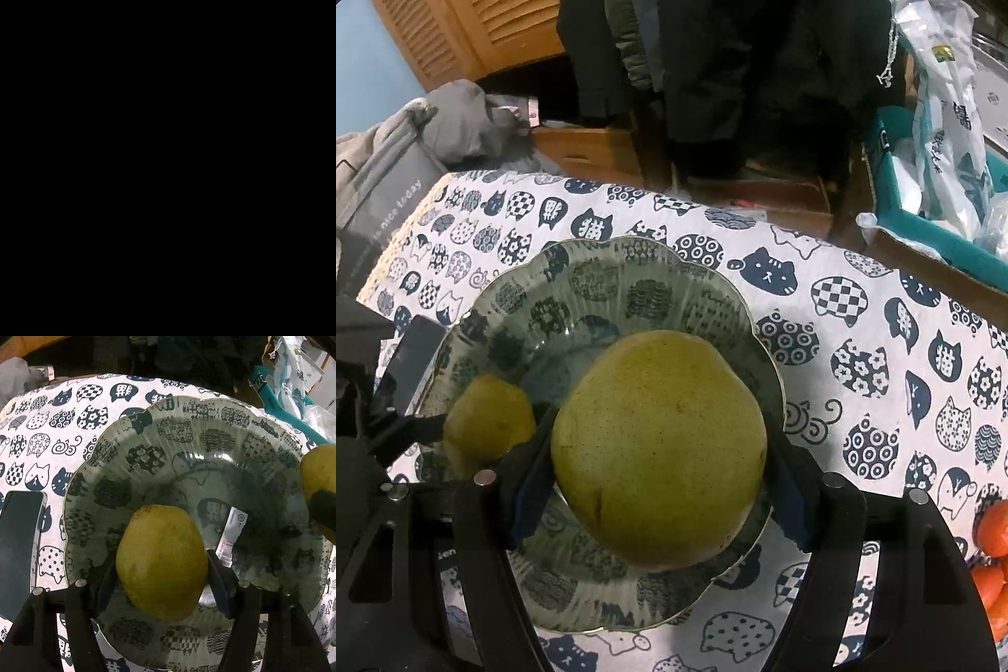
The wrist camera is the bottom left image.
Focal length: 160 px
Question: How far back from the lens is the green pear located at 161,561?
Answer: 8.1 cm

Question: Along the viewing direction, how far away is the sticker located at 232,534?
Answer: 14.3 cm

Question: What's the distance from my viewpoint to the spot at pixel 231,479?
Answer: 16.2 cm

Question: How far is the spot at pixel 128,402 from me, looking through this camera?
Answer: 16.2 cm

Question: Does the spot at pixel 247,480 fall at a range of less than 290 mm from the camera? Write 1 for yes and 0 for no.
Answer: 1

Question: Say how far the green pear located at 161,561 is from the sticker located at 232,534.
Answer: 9.1 cm

